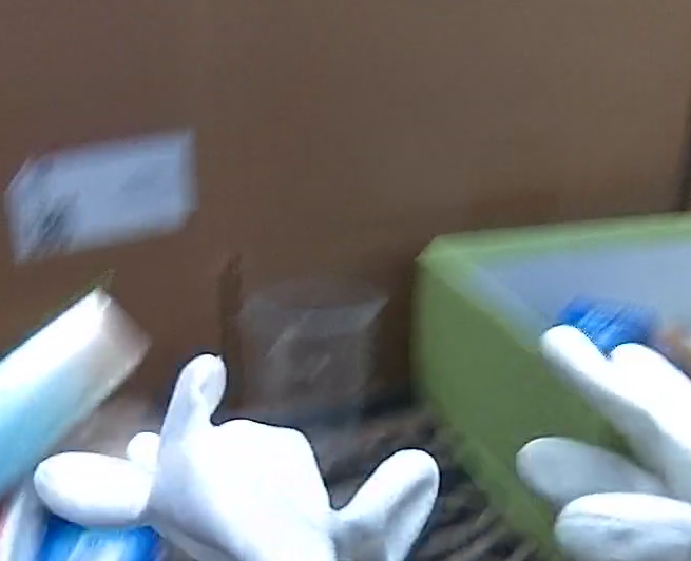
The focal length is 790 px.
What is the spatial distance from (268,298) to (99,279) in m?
0.09

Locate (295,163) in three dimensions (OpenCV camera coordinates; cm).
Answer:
(-2.4, -5.8, 38.7)

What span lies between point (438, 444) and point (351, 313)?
3.38 inches

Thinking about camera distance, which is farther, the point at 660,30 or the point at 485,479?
the point at 660,30

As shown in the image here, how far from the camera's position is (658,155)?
1.659 ft

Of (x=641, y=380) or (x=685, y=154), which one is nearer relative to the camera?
(x=641, y=380)

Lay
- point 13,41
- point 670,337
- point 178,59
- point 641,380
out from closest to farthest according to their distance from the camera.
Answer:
1. point 641,380
2. point 13,41
3. point 178,59
4. point 670,337

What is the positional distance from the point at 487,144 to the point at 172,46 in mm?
188

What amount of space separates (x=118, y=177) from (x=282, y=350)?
11.2 centimetres

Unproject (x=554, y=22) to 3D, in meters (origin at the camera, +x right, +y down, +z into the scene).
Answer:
(0.120, -0.151, 0.424)

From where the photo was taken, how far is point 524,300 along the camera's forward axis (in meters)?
0.45

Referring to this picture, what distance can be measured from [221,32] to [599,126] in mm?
250

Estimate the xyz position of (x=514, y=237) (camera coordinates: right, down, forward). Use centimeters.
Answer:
(9.5, -2.5, 43.4)

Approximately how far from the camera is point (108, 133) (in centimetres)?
33.7

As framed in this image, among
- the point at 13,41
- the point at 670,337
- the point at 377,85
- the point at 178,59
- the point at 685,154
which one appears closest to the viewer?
the point at 13,41

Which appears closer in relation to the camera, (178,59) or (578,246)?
(178,59)

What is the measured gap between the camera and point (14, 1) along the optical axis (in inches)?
11.63

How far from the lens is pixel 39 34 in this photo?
12.05 inches

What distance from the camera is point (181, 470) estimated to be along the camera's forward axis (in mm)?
164

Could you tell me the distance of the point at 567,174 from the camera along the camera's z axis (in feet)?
1.55

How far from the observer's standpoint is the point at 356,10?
1.209ft

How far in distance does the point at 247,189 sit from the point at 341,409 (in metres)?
0.12

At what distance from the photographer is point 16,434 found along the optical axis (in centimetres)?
28.7
